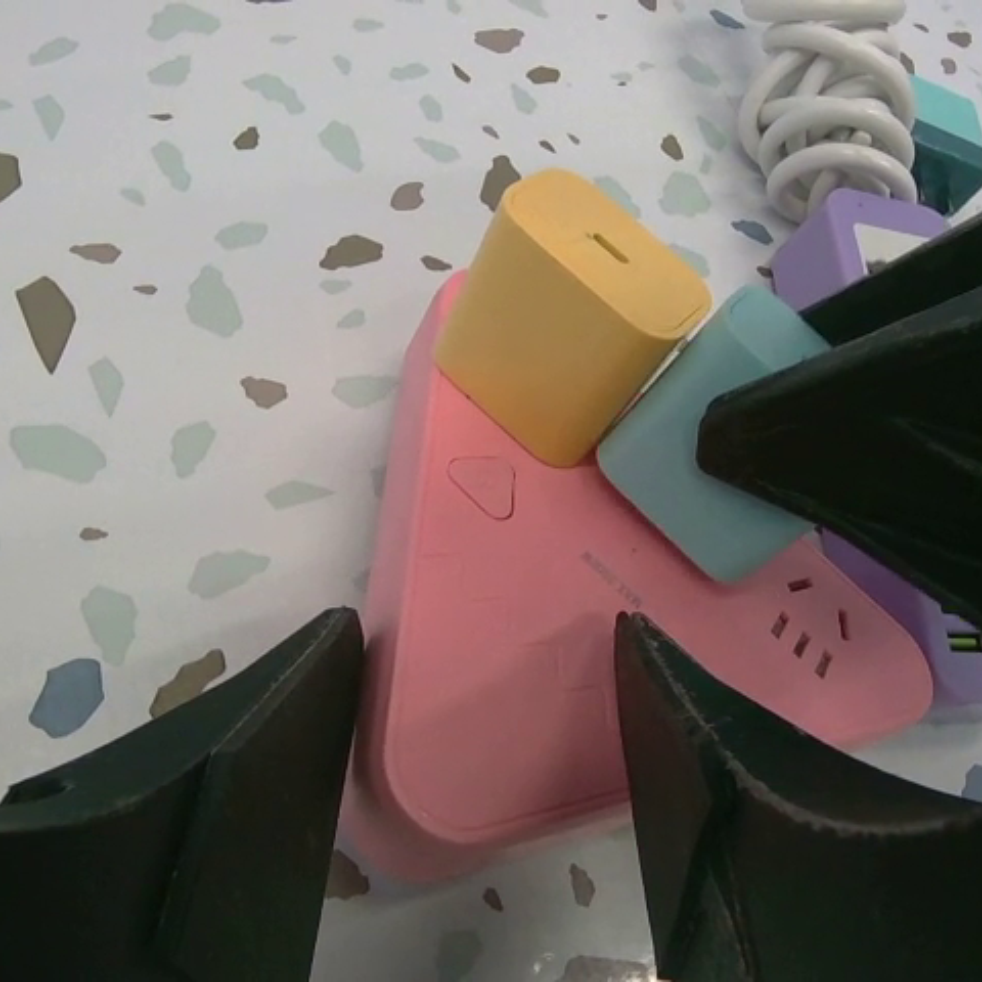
For a grab at the centre of this view, which way should the robot correct to get the teal plug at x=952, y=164, right or left?
Right.
If a printed copy of the photo were rotated by 180 degrees twice, where would the teal plug be, right or left?
Right.
